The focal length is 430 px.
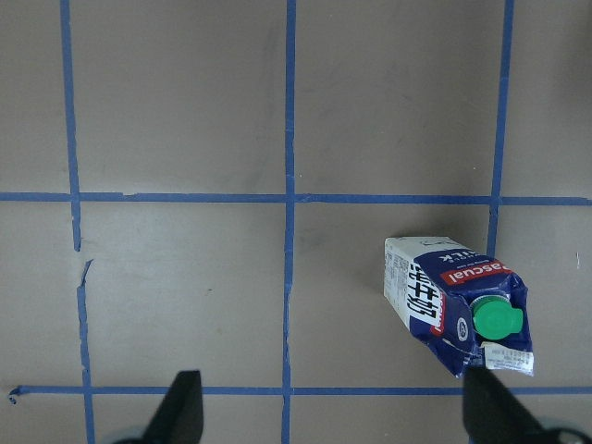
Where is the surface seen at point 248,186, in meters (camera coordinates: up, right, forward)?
(0.040, -0.056, 0.486)

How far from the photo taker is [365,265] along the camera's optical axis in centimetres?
50.3

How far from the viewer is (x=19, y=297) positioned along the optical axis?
0.502 m

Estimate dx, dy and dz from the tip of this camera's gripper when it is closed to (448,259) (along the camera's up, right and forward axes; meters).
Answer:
(0.026, 0.116, 0.207)

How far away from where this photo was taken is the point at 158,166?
481 millimetres

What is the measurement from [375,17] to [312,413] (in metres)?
0.466

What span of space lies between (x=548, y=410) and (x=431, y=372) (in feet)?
0.528

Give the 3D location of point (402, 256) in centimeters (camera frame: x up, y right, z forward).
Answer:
(-3.4, 10.3, 42.4)

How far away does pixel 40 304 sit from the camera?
504 mm

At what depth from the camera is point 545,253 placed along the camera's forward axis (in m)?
0.504

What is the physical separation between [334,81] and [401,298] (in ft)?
0.790

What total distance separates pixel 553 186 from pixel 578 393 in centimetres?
26.5

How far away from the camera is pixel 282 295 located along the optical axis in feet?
1.663

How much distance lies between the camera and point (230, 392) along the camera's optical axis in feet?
1.724

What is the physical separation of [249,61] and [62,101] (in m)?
0.209

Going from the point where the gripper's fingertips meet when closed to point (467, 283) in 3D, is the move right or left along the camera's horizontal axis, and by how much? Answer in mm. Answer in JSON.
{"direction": "right", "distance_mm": 117}

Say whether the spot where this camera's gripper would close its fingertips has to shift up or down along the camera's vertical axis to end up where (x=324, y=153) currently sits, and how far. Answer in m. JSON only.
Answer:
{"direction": "up", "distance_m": 0.135}

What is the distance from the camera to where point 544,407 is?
53.5 centimetres

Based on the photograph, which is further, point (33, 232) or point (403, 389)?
point (403, 389)

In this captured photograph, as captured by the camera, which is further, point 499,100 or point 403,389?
point 403,389

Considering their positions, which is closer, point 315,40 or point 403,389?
point 315,40

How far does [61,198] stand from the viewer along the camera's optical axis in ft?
1.590

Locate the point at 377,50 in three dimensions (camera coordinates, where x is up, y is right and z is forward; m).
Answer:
(0.185, 0.086, 0.465)

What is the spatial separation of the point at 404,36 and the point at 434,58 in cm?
4.0

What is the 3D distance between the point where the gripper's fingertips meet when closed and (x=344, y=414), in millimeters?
416
